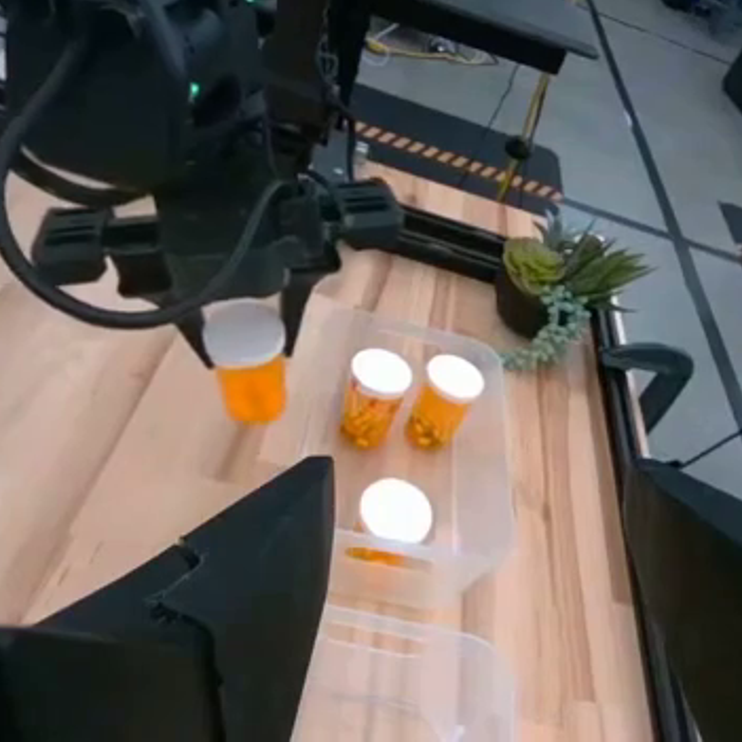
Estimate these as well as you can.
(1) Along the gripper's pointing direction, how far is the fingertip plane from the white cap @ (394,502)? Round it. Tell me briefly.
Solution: Something like 27 centimeters.
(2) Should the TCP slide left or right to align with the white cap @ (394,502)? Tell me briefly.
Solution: Left, that's it.
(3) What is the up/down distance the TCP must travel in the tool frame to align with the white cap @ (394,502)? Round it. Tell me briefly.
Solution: 17 centimeters down relative to the gripper axis.
